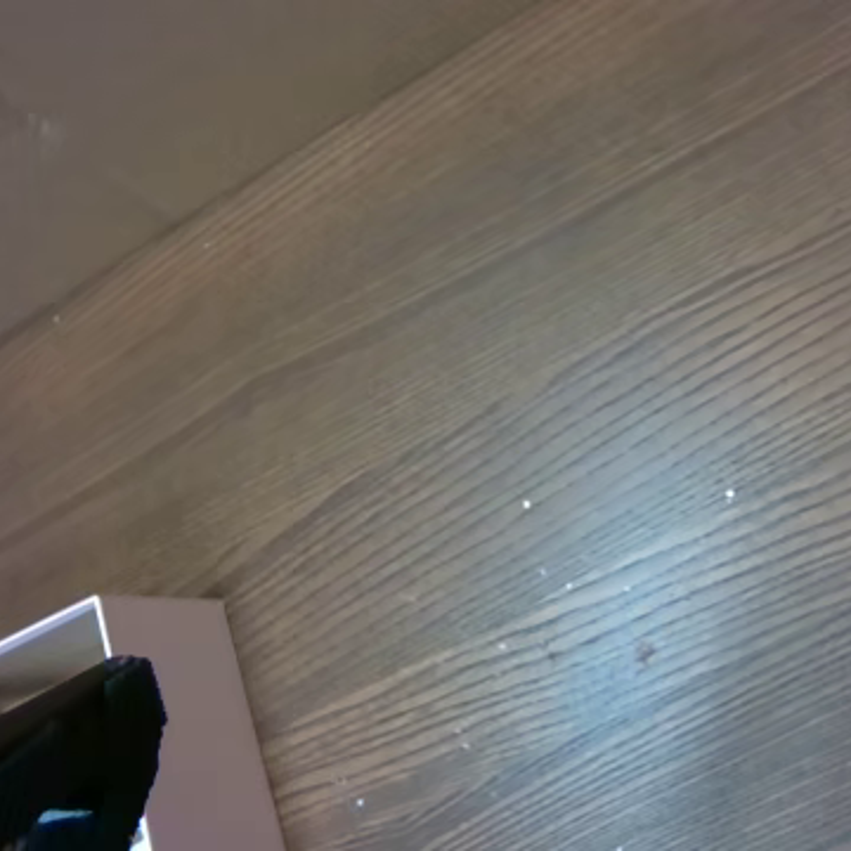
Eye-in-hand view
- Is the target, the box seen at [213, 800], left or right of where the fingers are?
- left
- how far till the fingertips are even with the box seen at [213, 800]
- ~210 millimetres
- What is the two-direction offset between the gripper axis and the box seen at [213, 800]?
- left: 160 millimetres / down: 278 millimetres
